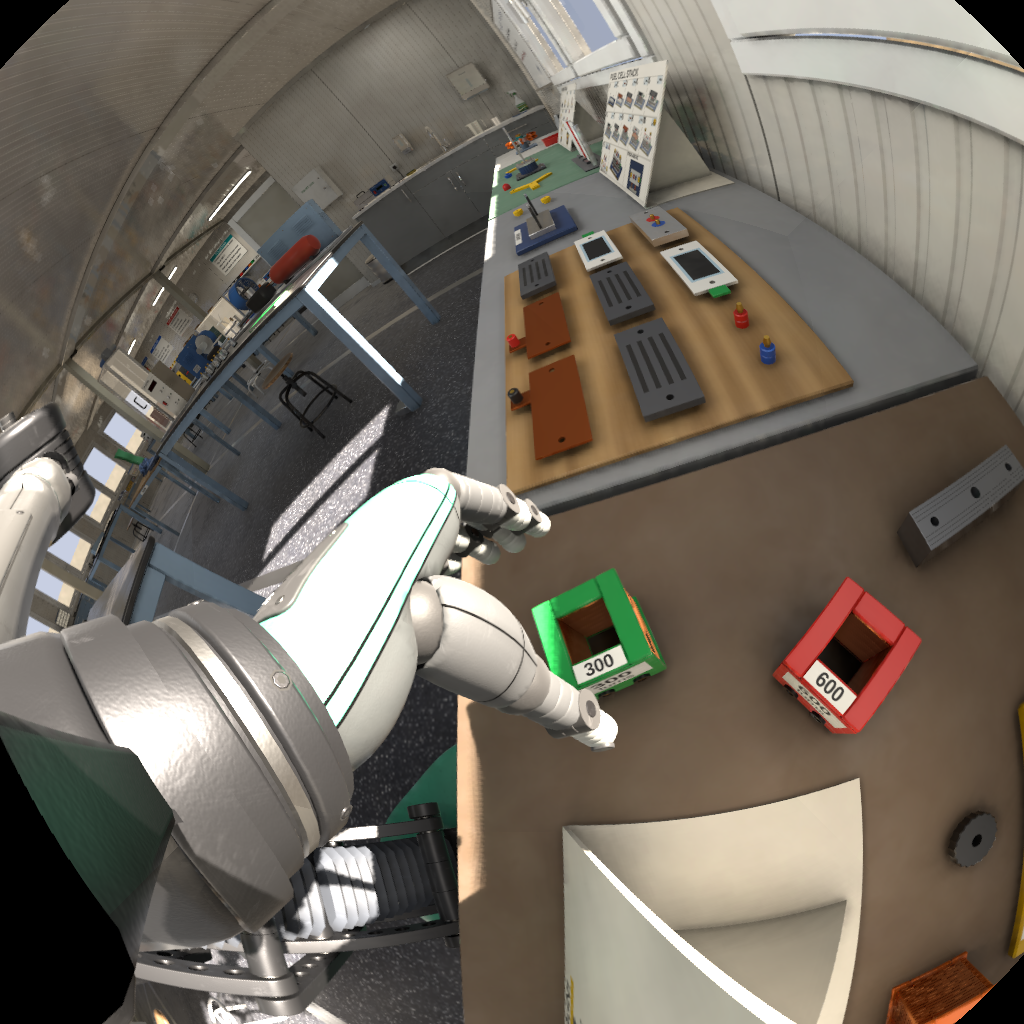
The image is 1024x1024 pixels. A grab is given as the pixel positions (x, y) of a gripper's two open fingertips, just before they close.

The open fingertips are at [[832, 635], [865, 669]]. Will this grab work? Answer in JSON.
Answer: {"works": false, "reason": "too_narrow"}

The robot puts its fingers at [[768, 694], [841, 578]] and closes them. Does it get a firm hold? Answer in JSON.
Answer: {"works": true}

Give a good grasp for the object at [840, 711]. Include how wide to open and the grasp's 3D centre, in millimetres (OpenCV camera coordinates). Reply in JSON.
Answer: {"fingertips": [[787, 626], [882, 711]], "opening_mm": 81, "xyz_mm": [179, 87, 163]}

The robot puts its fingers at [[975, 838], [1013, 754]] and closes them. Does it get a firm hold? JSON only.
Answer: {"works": false, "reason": "finger_hits_object"}

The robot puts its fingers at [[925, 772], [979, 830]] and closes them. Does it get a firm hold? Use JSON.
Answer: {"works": false, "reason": "finger_hits_object"}

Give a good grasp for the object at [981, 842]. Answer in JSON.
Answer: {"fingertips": [[944, 877], [988, 795]]}

